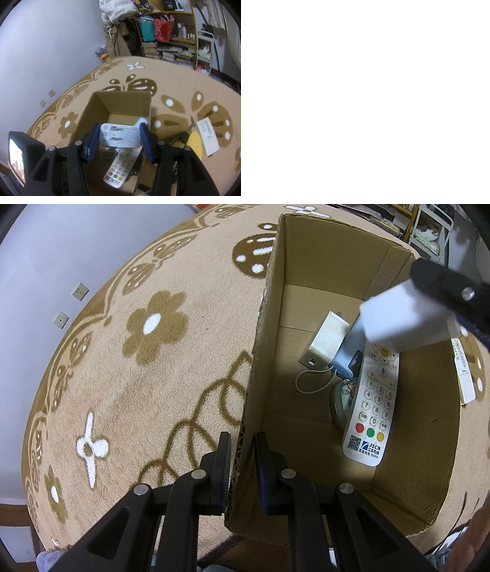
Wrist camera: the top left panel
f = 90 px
Let me know the depth of the open cardboard box at (103, 106). Reply in plain English.
The open cardboard box at (103, 106) sits about 0.272 m away.

With the white charger block at (120, 137) as zero, what's the depth of the lilac wall at (51, 45)? Reply in plain English.
The lilac wall at (51, 45) is farther by 0.707 m.

As seen in the photo, which lies farther from the camera: the spot at pixel (122, 163) or the spot at pixel (56, 97)? Reply in plain English.
the spot at pixel (56, 97)

What distance is there between the spot at pixel (83, 150) and the lilac wall at (51, 45)? Reply in plain English.
About 1.343 m.

